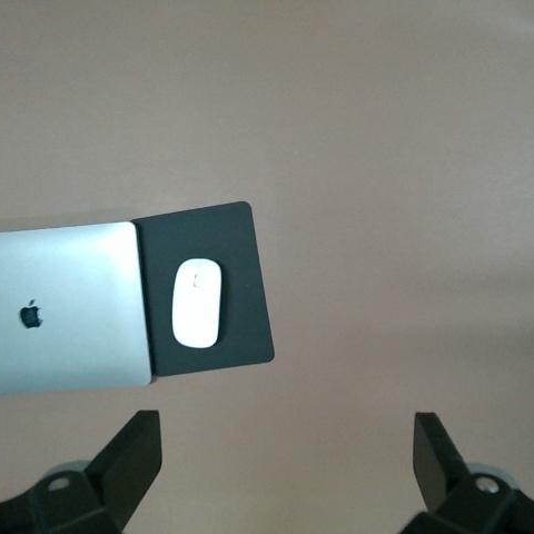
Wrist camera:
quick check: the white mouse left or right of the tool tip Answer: left
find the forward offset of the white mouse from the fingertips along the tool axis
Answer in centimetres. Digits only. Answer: 37.7
